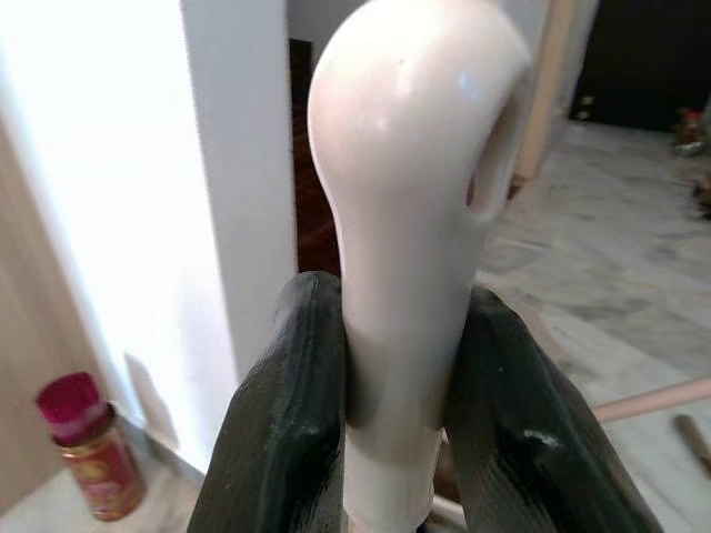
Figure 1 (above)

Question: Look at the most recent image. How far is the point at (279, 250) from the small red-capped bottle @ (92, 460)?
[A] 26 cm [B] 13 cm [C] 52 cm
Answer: [C] 52 cm

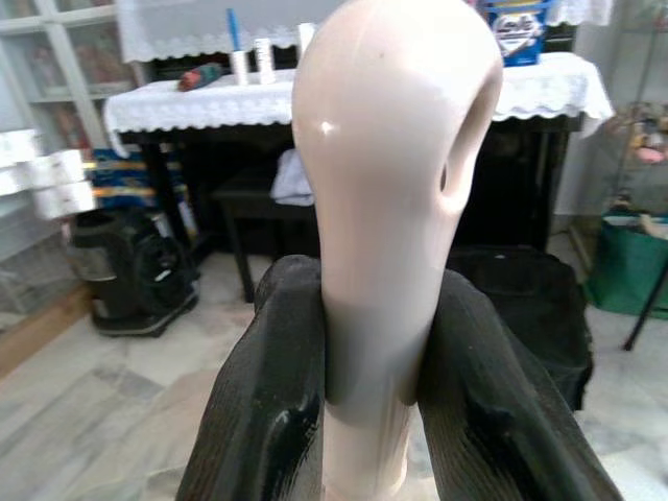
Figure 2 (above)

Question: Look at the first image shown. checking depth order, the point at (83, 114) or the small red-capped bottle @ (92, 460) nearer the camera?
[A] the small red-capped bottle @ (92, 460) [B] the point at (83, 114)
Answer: [B] the point at (83, 114)

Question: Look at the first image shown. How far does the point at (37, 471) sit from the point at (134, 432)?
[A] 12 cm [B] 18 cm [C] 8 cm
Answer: [B] 18 cm

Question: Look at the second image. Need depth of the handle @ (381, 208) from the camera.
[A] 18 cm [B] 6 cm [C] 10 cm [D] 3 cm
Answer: [B] 6 cm

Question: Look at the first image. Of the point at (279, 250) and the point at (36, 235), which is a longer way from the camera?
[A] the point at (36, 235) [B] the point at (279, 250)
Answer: [A] the point at (36, 235)

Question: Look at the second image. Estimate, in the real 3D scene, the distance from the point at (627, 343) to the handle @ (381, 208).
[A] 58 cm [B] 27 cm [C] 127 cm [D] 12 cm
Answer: [C] 127 cm

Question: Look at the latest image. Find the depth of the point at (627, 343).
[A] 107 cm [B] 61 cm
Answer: [A] 107 cm

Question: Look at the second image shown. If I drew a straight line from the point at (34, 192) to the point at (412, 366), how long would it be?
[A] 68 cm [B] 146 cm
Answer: [B] 146 cm

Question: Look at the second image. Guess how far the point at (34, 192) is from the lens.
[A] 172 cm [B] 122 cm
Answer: [B] 122 cm

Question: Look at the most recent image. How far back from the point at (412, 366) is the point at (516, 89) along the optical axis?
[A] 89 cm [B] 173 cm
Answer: [A] 89 cm

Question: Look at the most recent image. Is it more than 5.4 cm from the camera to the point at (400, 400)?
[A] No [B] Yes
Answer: [B] Yes

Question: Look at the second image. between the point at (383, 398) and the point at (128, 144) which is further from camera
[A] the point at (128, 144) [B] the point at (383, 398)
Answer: [A] the point at (128, 144)

